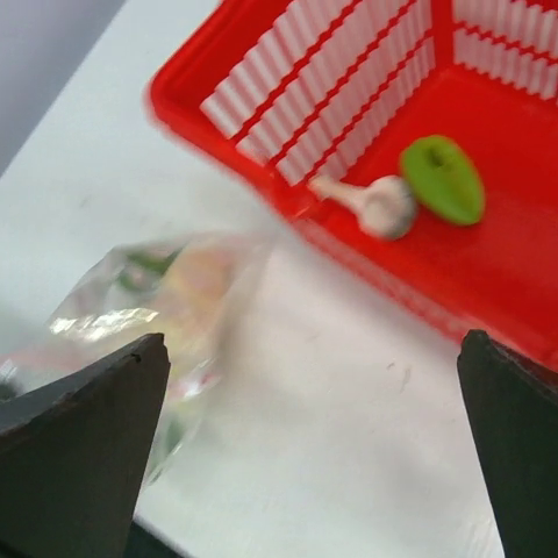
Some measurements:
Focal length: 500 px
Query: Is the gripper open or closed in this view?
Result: Open
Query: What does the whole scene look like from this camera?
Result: A red plastic basket with slatted sides sits on a white surface, holding a bright green item and a garlic-like white bulb. Beside it lies a clear plastic bag with colourful contents. Two dark gripper fingers reach in from the lower left and right edges.
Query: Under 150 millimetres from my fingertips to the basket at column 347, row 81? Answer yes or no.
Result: No.
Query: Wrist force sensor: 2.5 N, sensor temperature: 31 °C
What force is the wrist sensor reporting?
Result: 2.5 N
